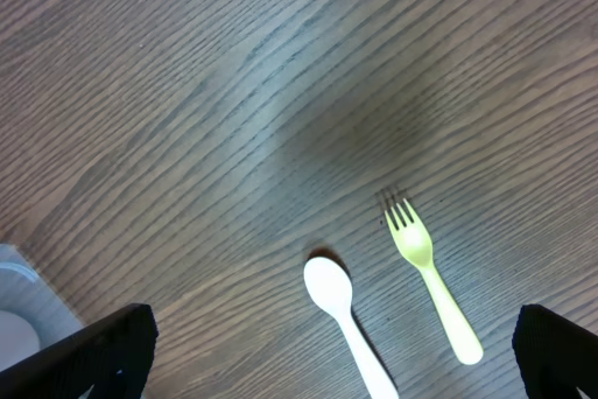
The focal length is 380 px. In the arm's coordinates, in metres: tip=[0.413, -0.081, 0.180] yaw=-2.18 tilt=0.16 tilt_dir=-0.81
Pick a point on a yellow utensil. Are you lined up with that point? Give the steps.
Yellow utensil: pixel (410, 236)
Going straight down, the gripper lands at: (322, 167)
Offset right in the picture ≈ 0.067 m
Offset up in the picture ≈ -0.051 m
Picture right, in the arm's axes = (cos(yaw), sin(yaw)) = (cos(-2.18), sin(-2.18)) = (-0.572, -0.820)
Picture up, in the arm's axes = (-sin(yaw), cos(yaw)) = (0.820, -0.572)
Move = offset right × picture right + offset up × picture up = 0.067 × (-0.572, -0.820) + (-0.051) × (0.820, -0.572) = (-0.080, -0.026) m
Goal = tip + move = (0.413, -0.081) + (-0.080, -0.026) = (0.333, -0.107) m
Length of the move = √((-0.080)² + (-0.026)²) = 0.084 m
Lined up (within 0.02 m)? 0.084 ≥ 0.02, so no
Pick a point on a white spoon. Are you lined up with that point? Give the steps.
White spoon: pixel (325, 277)
Going straight down, the gripper lands at: (322, 167)
Offset right in the picture ≈ 0.003 m
Offset up in the picture ≈ -0.085 m
Picture right, in the arm's axes = (cos(yaw), sin(yaw)) = (cos(-2.18), sin(-2.18)) = (-0.572, -0.820)
Picture up, in the arm's axes = (-sin(yaw), cos(yaw)) = (0.820, -0.572)
Move = offset right × picture right + offset up × picture up = 0.003 × (-0.572, -0.820) + (-0.085) × (0.820, -0.572) = (-0.071, 0.046) m
Goal = tip + move = (0.413, -0.081) + (-0.071, 0.046) = (0.342, -0.035) m
Length of the move = √((-0.071)² + 0.046²) = 0.085 m
Lined up (within 0.02 m)? 0.085 ≥ 0.02, so no
